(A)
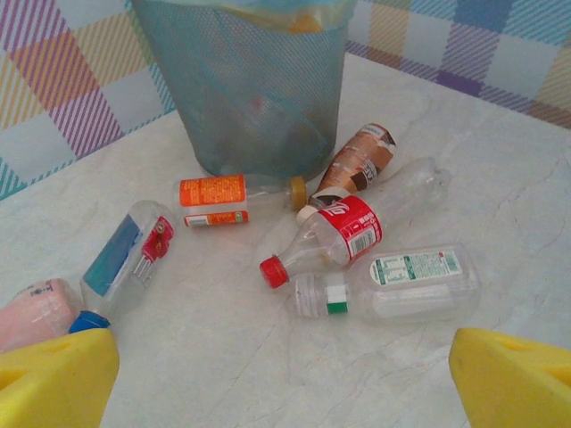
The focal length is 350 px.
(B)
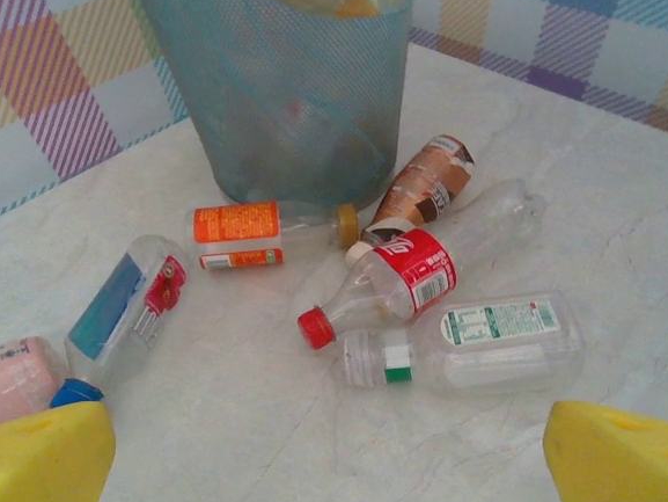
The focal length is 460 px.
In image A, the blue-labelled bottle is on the left.
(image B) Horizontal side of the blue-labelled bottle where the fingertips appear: right
